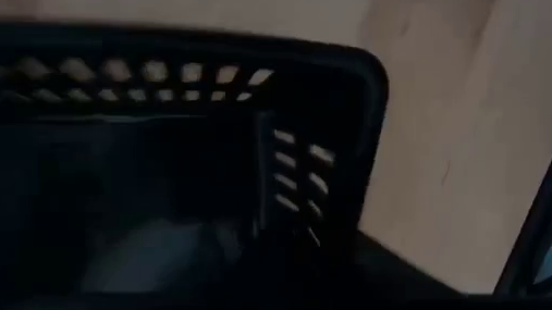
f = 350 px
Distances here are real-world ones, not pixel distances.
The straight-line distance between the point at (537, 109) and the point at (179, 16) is 15.1cm.
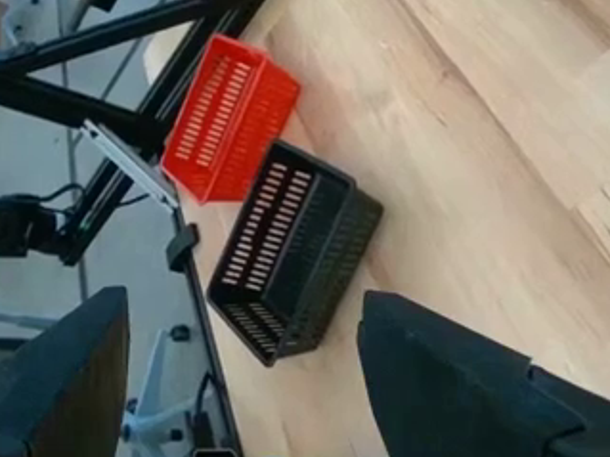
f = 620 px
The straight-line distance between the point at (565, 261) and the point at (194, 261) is 39.5cm.
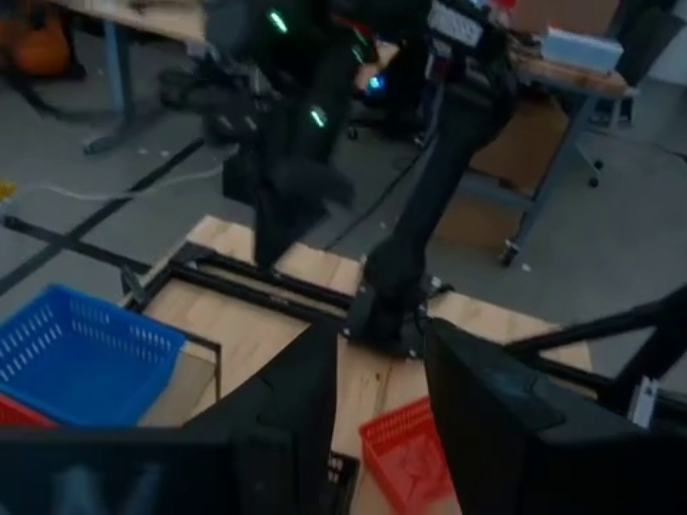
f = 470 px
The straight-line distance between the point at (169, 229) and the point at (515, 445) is 233.2cm.
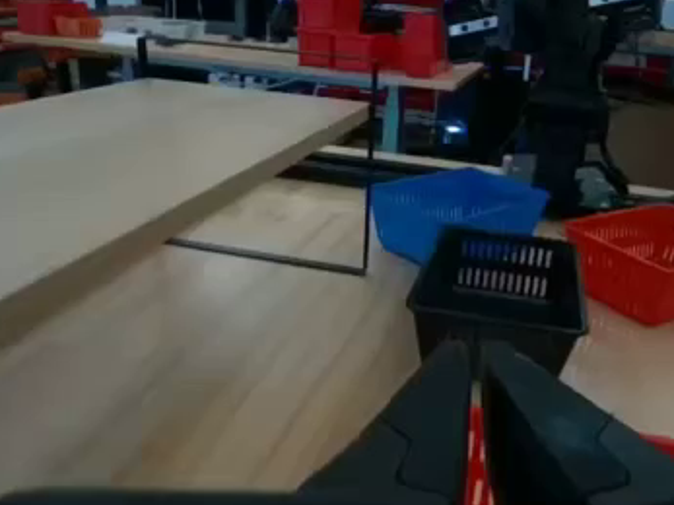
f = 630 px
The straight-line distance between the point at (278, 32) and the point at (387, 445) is 378.5cm.
